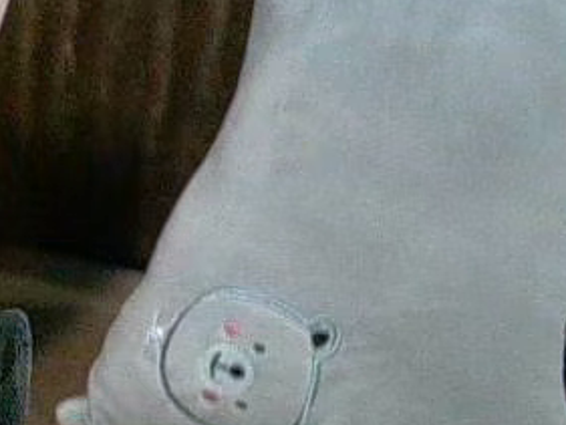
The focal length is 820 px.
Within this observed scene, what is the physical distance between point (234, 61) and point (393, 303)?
0.247 m

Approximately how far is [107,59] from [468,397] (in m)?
0.336

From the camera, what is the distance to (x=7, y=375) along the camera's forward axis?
9.2 cm

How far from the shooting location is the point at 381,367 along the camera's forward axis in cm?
38.4

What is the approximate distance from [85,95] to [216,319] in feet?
0.783

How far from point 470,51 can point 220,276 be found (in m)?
0.163

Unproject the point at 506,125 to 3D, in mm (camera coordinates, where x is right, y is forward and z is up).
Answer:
(105, 394, 40)

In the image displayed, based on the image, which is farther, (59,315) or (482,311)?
(59,315)

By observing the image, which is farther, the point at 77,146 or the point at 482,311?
the point at 77,146

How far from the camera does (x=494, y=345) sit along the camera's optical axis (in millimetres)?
385

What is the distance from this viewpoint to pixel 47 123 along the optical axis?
22.55 inches

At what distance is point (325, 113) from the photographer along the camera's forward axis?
0.411m

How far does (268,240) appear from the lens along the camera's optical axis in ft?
1.330

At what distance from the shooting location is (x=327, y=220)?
1.307 feet

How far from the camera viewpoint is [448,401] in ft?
1.262

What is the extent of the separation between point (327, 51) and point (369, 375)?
16.3 cm

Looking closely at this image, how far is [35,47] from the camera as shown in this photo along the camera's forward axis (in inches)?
22.06

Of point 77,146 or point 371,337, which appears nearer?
point 371,337

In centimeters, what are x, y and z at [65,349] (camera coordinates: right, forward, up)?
(-13.8, 50.8, -8.7)

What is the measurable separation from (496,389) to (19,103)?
37.4 centimetres

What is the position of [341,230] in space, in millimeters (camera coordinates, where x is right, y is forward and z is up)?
(28, 396, -9)
